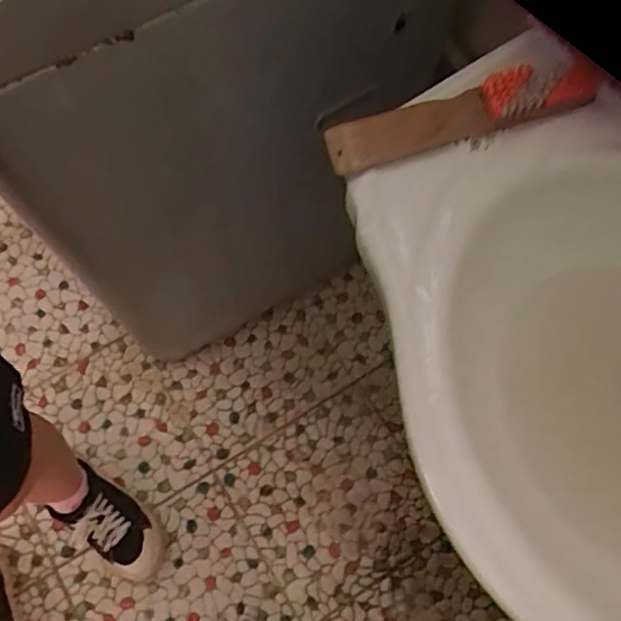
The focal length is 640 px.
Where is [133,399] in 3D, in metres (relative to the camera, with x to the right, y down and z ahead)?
(-0.316, 0.160, 1.136)

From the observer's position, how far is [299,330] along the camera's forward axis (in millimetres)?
1158

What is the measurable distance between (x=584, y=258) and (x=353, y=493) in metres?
0.707

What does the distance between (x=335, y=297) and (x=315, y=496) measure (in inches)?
13.78

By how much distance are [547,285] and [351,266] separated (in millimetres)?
691

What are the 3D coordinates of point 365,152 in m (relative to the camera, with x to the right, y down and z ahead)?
(0.040, -0.115, 0.461)

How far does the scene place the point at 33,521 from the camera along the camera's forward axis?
106.6 centimetres

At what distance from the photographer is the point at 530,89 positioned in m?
0.464

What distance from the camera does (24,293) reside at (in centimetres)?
119.6

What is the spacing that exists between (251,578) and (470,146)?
839 mm

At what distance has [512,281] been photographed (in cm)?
48.9

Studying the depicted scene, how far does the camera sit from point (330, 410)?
1135mm

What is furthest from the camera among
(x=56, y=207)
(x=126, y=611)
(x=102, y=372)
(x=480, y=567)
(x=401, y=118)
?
(x=102, y=372)

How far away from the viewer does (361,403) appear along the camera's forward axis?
1133mm

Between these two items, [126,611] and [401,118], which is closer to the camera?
[401,118]

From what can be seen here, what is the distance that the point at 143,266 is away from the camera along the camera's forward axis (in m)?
0.904

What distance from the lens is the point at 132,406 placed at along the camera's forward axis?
1132mm

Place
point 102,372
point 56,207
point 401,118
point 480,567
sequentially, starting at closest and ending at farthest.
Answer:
point 480,567, point 401,118, point 56,207, point 102,372

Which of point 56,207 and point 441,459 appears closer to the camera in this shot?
point 441,459

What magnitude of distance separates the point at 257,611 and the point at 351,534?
195 millimetres

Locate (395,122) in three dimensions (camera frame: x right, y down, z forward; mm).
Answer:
(62, -137, 464)

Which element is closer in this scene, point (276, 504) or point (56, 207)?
point (56, 207)

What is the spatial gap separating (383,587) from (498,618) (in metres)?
0.192
